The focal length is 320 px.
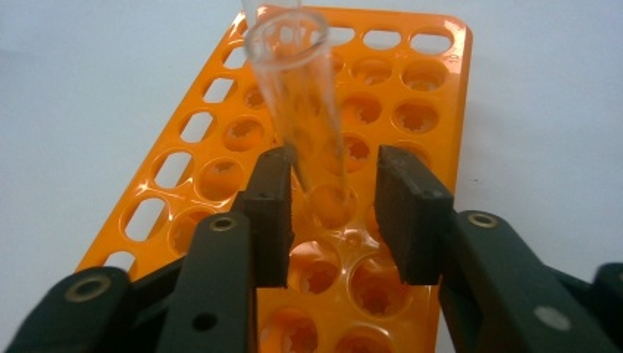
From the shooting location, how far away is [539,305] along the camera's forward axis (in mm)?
49

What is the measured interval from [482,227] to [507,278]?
0.66 inches

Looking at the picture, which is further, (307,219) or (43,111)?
(43,111)

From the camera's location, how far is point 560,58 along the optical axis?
0.192 meters

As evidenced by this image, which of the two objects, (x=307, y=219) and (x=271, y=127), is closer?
(x=307, y=219)

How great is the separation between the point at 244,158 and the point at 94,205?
12.1 cm

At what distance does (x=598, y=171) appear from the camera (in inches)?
6.13

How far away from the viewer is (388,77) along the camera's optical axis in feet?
0.473

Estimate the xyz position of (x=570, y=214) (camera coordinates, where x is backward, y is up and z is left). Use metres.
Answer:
(-0.148, -0.018, -0.121)

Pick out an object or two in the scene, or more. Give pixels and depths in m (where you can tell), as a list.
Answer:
- orange rack (412, 111): 0.131 m
- clear glass tube (306, 111)

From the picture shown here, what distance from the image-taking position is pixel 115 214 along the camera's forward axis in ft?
0.411

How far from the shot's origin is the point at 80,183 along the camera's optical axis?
0.653ft

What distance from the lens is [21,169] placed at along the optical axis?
0.695 ft

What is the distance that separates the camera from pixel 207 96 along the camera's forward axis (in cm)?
16.5

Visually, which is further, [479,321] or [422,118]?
[422,118]

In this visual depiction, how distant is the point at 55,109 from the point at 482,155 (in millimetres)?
294

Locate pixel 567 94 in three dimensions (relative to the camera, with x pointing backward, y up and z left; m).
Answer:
(-0.179, 0.046, -0.145)

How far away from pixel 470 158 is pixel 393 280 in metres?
0.102
